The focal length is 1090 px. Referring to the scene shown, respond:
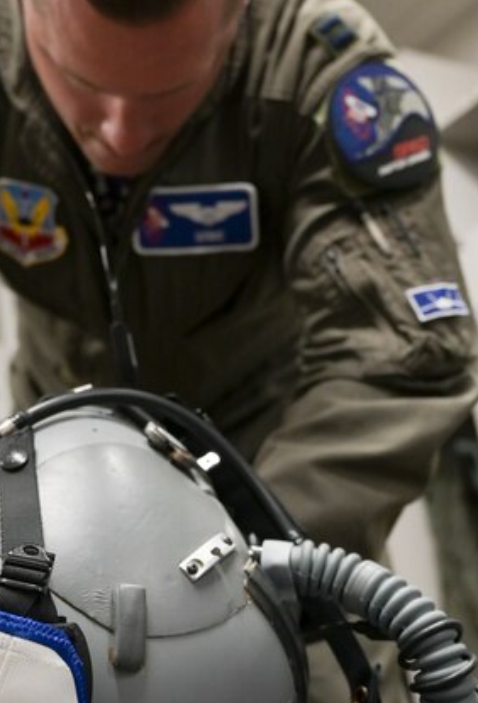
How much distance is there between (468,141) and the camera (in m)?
2.39

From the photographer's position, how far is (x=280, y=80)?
1.02 meters

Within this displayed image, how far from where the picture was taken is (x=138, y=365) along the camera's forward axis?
114 centimetres

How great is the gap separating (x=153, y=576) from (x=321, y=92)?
1.87ft

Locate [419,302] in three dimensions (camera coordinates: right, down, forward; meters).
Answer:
(0.15, -0.04, 0.93)

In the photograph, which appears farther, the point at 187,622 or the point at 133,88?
the point at 133,88

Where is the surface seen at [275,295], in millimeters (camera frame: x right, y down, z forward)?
(38, -59, 1158)

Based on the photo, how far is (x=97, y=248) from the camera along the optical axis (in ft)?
3.53

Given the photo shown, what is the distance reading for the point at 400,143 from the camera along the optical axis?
1.00 meters

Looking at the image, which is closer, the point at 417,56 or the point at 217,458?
the point at 217,458

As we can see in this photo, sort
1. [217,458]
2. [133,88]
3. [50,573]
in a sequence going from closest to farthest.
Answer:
[50,573]
[217,458]
[133,88]

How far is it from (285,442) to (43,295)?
382 millimetres

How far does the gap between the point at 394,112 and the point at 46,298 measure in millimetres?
409

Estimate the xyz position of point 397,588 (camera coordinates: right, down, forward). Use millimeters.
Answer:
(87, 131, 603)

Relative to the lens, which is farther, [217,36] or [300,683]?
[217,36]

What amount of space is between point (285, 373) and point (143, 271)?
19 centimetres

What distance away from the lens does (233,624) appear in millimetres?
603

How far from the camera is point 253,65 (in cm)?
103

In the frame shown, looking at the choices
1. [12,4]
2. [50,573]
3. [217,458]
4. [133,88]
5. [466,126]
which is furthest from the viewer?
[466,126]

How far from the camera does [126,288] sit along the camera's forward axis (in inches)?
43.7

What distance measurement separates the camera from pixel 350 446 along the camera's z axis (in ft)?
2.84

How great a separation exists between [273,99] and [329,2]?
124 millimetres

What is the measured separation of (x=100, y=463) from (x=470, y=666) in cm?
23
